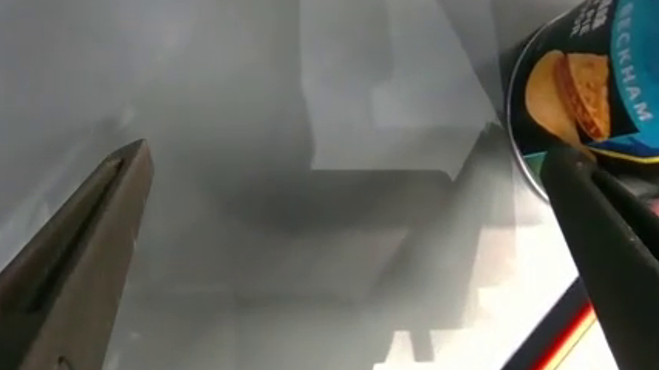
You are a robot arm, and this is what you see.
[request] When you look at this picture and think about how far things are from the camera, which would you say is nearer, the surface at 236,53 or the surface at 641,11?
[reply] surface at 641,11
[request] Report the depth value at the surface at 443,142. Report lengths in inches. Number only.
[reply] 6
[request] How far apart, point to point, are the surface at 422,11 and the surface at 110,94? Report lengths in inches. Number only.
[reply] 4
